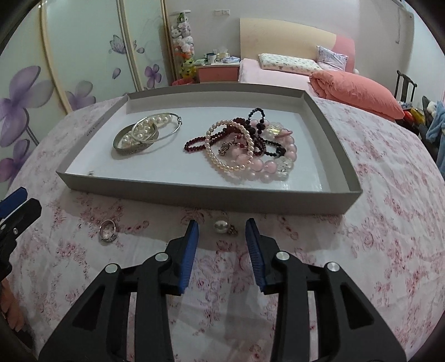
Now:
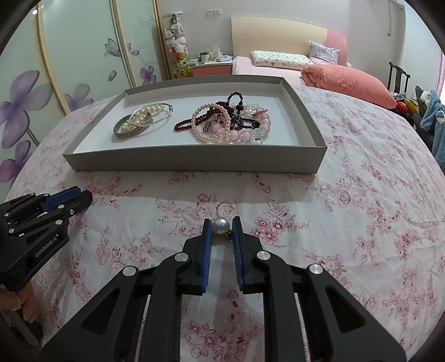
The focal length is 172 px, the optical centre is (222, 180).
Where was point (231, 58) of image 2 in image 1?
[238, 59]
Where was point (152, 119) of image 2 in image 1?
[158, 133]
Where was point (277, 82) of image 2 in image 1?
[298, 95]
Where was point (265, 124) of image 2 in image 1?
[291, 152]
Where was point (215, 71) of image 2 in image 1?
[222, 73]
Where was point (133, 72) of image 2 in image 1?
[137, 70]
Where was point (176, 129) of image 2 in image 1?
[186, 149]
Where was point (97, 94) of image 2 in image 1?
[100, 91]
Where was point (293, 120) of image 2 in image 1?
[319, 144]
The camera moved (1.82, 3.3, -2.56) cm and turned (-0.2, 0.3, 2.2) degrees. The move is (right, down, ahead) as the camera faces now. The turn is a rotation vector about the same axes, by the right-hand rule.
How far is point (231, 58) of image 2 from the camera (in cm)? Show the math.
Match in image 1: (238, 59)
Lens distortion: too large to triangulate
Depth by eye ≈ 160.6 cm
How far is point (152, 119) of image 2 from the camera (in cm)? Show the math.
Match in image 1: (158, 133)
Lens distortion: too large to triangulate
Depth by eye ≈ 23.7 cm
